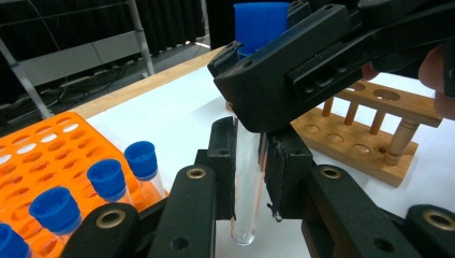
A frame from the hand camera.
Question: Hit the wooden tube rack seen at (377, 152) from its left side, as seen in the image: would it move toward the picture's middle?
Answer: no

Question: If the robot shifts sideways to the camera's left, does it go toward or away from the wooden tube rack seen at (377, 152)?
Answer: away from

